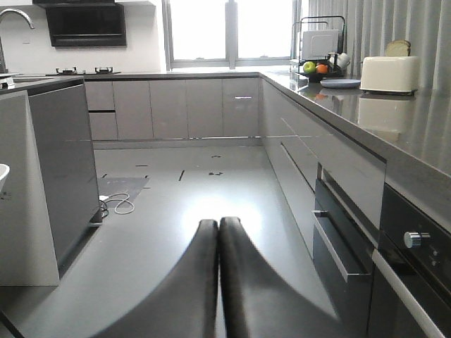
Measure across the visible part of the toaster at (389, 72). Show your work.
Real size ≈ 15.1 cm
Opposite edges: (389, 56), (389, 93)
Size in the image = 93 − 56 = 37 px
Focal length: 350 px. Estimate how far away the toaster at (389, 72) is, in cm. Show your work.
Depth = focal length × real size / size in the image = 350 × 15.1 / 37 = 142.8 cm
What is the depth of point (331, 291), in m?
1.336
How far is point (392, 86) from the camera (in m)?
1.461
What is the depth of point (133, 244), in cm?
192.6
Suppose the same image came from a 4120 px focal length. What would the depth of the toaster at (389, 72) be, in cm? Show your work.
Depth = focal length × real size / size in the image = 4120 × 15.1 / 37 = 1681.4 cm
